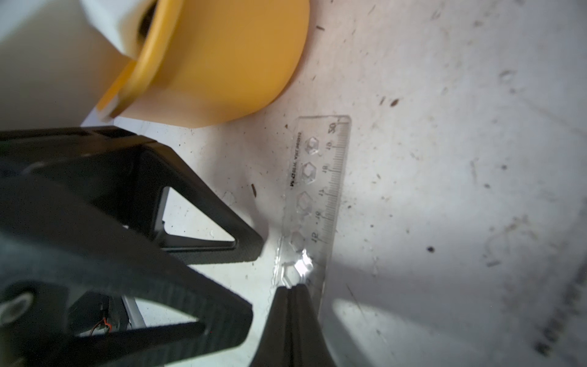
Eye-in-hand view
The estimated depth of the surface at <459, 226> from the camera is 6.5 centimeters.
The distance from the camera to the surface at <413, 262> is 7.3 centimeters.
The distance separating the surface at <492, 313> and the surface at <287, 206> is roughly 8.3 centimeters.
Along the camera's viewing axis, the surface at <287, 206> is 11.2 centimeters out.
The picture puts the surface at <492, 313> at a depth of 5.9 centimeters.
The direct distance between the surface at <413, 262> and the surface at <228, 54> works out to 10.3 centimeters.
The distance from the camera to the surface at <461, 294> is 6.4 centimeters.
